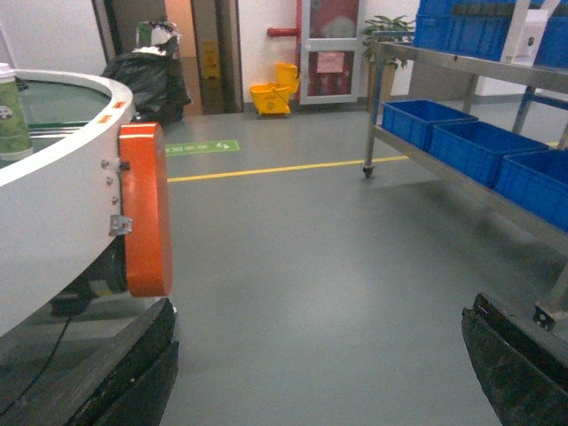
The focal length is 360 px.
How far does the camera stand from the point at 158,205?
0.89 meters

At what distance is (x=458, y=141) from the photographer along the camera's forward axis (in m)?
1.73

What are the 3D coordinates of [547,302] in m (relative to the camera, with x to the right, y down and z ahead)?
(0.969, 0.306, 1.356)

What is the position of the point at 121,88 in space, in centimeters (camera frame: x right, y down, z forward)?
(-57.4, -44.9, 119.7)

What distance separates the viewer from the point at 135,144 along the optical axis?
2.821 feet

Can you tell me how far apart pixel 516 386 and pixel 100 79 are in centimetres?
160.9

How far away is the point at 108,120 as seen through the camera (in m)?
0.87

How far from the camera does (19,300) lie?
0.60m

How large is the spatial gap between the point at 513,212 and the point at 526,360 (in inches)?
63.28

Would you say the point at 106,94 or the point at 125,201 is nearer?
the point at 125,201

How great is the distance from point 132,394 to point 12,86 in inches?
34.09

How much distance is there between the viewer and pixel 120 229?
33.40 inches

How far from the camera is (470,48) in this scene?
5.595 ft

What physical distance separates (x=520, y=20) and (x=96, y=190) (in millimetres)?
1616

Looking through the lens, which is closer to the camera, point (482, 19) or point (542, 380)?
point (542, 380)

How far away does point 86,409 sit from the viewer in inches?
2.65

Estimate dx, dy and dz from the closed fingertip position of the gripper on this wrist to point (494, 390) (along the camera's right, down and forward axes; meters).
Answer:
(0.045, 0.022, -0.005)

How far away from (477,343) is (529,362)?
35 millimetres

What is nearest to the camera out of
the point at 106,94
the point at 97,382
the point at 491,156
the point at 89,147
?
the point at 97,382

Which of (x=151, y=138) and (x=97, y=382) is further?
(x=151, y=138)

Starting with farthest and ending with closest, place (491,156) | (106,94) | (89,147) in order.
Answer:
1. (491,156)
2. (106,94)
3. (89,147)

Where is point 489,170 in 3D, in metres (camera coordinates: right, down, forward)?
(0.867, -0.225, 1.572)

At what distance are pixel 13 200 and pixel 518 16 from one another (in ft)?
5.71

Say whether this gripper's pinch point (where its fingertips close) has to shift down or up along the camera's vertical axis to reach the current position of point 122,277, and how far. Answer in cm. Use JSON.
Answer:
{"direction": "down", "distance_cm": 11.4}

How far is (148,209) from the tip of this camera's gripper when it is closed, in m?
0.85

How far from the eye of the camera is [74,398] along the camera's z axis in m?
0.07

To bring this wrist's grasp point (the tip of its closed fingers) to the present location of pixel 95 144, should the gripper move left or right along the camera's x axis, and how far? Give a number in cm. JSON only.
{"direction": "left", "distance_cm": 43.1}
